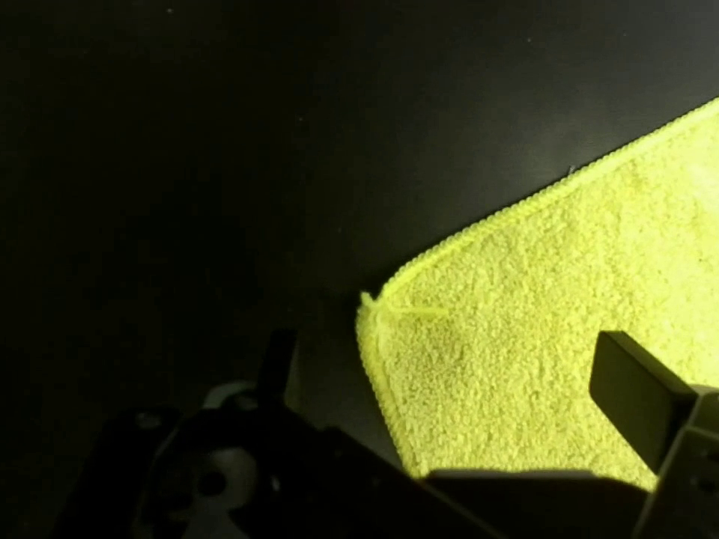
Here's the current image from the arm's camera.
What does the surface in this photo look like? It is a plain, smooth, very dark or black surface.
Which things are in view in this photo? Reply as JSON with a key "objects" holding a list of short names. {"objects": ["yellow cloth", "black gripper", "dark surface"]}
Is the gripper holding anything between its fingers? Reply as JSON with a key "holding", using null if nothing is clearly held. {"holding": null}
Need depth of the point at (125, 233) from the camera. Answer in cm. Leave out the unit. 17.8
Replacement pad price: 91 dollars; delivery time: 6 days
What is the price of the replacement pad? 91 dollars
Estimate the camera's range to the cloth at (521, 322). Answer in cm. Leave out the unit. 20.0
